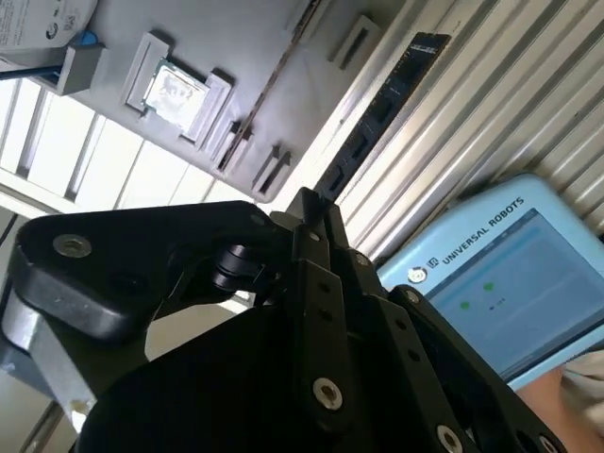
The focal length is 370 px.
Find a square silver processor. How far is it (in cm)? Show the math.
Location: (175, 94)
Edge pixels: (161, 117), (188, 75)
Size in pixels = sqrt((188 - 161)**2 + (117 - 75)**2) = 50 px
Real size ~ 3.6 cm
Depth = focal length * real size / size in pixels = 370 * 3.6 / 50 = 26.6 cm
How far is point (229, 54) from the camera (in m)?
0.260
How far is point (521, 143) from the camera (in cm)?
30.4
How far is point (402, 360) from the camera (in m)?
0.075
